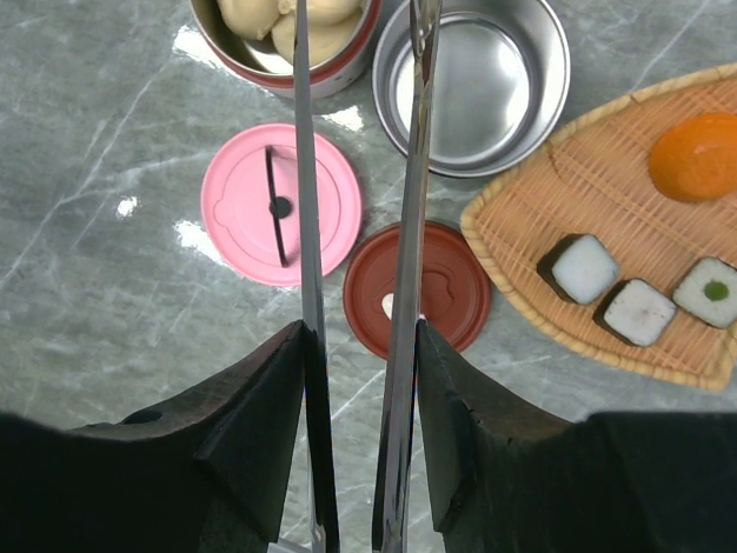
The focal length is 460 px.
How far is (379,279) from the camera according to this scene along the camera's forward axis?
0.358m

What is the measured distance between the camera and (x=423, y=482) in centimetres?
41.1

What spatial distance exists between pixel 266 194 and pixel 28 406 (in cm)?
30.4

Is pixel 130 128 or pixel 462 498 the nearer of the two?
pixel 462 498

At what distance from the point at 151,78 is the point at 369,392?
303 mm

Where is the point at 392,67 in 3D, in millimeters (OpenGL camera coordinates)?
(17, 144, -318)

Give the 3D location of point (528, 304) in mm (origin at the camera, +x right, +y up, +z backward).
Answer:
(119, -21, -342)

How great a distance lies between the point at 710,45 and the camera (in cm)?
31.9

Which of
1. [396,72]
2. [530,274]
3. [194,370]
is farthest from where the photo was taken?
[194,370]

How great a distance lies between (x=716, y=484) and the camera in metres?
0.030

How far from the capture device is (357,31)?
261 millimetres

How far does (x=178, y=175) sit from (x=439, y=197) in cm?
20.6

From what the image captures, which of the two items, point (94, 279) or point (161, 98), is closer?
point (161, 98)

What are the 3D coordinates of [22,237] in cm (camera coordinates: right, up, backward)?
(-28.8, 3.3, -38.7)

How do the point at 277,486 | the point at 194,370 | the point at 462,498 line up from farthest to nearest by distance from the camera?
the point at 194,370
the point at 277,486
the point at 462,498

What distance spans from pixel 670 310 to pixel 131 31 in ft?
1.461

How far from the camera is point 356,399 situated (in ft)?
1.306

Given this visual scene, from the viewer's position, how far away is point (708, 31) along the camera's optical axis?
0.317 meters

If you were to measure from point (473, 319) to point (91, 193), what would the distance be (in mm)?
322

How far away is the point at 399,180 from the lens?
0.355 meters

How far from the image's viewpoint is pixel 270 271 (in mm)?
360

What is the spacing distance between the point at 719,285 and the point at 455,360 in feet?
0.999
